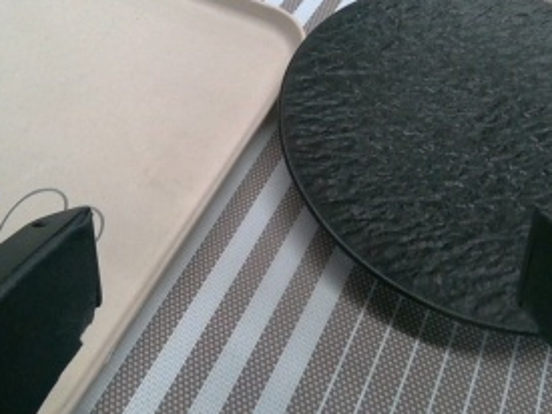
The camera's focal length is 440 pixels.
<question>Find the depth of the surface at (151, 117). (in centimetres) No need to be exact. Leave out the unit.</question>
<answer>24</answer>
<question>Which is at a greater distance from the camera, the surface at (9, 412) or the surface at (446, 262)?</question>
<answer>surface at (446, 262)</answer>
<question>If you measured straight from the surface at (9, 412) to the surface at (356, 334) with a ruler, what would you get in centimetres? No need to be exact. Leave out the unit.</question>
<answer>15</answer>
